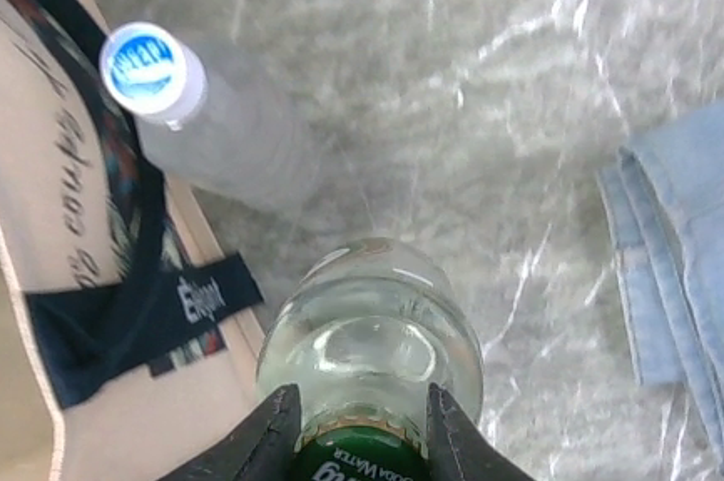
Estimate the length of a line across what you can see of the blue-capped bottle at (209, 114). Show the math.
Physical size ≈ 5.9 cm
Endpoints: (186, 179), (235, 47)
Size in the image = √((235 - 186)² + (179 - 47)²) = 141 px
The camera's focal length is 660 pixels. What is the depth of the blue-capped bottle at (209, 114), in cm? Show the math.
Depth = focal length × physical size / size in the image = 660 × 5.9 / 141 = 27.6 cm
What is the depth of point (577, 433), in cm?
43.7
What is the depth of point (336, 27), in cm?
42.5
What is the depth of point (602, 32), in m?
0.416
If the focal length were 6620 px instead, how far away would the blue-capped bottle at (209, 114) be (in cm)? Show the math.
Depth = focal length × physical size / size in the image = 6620 × 5.9 / 141 = 277.0 cm
